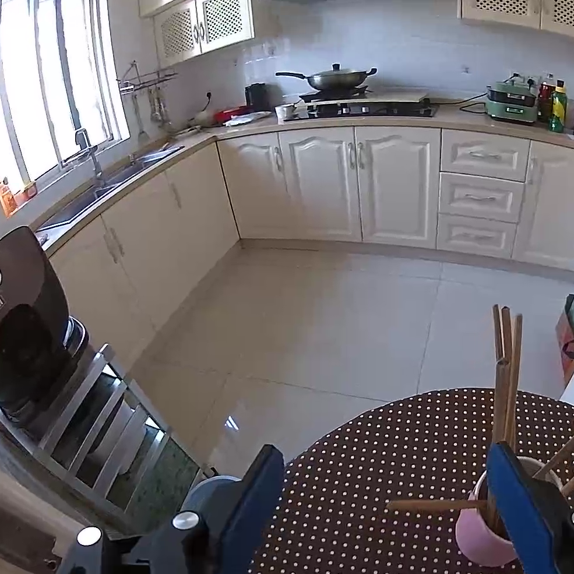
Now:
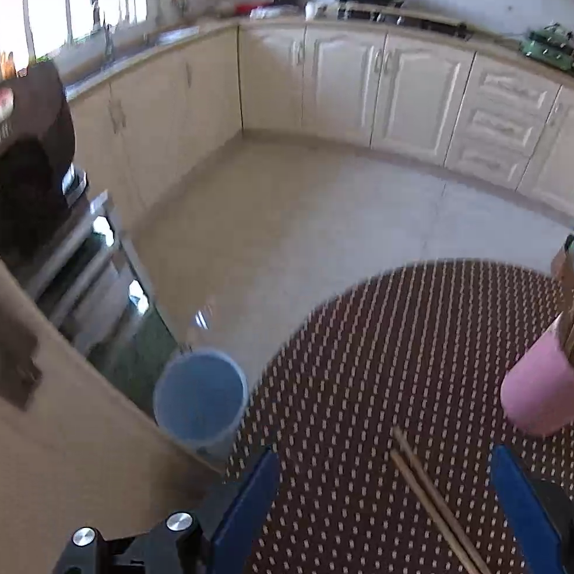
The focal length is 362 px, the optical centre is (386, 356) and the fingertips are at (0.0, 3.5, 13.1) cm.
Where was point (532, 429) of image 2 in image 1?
[487, 565]
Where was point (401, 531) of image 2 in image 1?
out of view
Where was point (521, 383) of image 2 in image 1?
[465, 532]
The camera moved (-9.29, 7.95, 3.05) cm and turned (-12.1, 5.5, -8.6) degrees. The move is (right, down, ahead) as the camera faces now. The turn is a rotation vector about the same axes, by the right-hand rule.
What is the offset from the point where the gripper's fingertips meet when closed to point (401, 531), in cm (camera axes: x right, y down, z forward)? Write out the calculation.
Same point in image 1: out of view, so can't triangulate
Estimated depth ≈ 27.5 cm
Right of the camera ≈ 1.3 cm
Down from the camera ≈ 14.6 cm
Offset = (right, down, depth) − fingertips = (1.3, 14.6, 27.5) − (0.0, 3.5, 13.1) = (1.3, 11.1, 14.4) cm
Between the fingers? no
